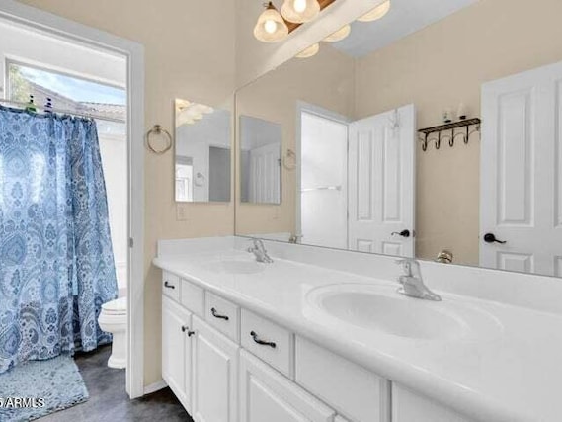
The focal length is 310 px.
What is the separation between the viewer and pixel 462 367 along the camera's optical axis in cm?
52

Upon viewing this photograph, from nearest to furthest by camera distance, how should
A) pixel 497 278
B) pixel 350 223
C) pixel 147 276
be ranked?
pixel 497 278
pixel 350 223
pixel 147 276

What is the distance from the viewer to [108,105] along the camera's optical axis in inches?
115

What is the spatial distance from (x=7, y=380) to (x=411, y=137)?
267cm

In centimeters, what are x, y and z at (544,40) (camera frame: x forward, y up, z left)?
(84, 48, -75)

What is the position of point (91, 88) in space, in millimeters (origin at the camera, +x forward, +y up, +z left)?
(2782, 1099, 1698)

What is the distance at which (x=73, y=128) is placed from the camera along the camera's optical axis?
7.81ft

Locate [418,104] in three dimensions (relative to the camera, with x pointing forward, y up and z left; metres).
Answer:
(1.15, 0.41, -0.52)

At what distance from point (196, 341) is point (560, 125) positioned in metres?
1.51

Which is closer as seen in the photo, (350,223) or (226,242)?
(350,223)

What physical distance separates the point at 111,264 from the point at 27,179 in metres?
0.85

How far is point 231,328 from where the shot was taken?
3.64ft

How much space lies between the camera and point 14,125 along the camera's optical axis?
84.7 inches

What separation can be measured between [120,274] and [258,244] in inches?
84.0

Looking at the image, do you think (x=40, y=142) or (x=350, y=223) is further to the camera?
(x=40, y=142)

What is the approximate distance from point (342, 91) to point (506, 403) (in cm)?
132

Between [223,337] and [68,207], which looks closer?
[223,337]

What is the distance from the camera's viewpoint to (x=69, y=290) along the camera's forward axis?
2340 mm

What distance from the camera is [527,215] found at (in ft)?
2.88

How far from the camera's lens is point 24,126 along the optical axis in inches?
85.9

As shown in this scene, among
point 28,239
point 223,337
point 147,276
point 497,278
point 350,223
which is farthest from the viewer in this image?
point 28,239

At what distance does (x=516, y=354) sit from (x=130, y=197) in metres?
1.75

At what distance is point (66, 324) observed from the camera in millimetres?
2293
